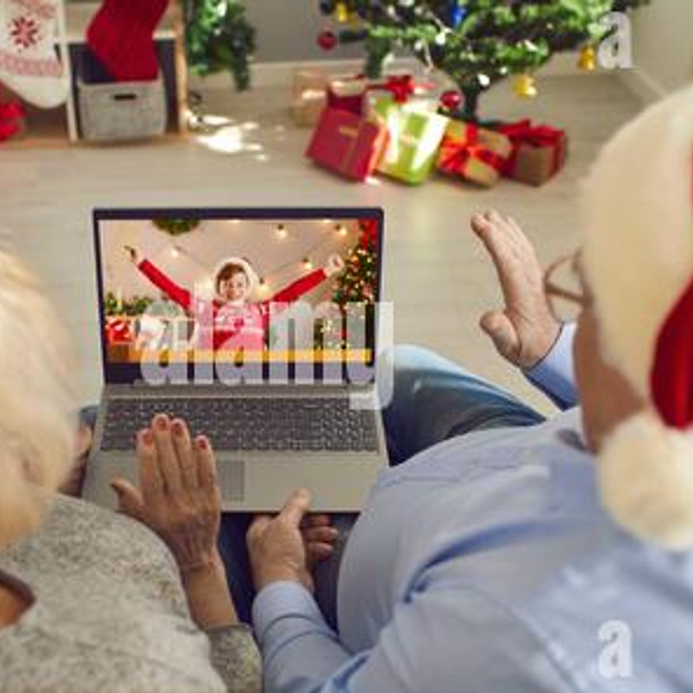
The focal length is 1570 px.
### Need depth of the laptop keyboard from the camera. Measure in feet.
approx. 6.0 ft

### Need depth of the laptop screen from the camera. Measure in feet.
approx. 6.1 ft

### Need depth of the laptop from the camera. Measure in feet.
approx. 6.1 ft

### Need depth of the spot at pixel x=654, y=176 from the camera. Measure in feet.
approx. 4.0 ft

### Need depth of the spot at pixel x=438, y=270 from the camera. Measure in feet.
approx. 9.2 ft

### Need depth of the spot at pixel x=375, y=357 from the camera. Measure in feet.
approx. 6.1 ft

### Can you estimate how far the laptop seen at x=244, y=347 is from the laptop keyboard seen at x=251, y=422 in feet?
approx. 0.3 ft

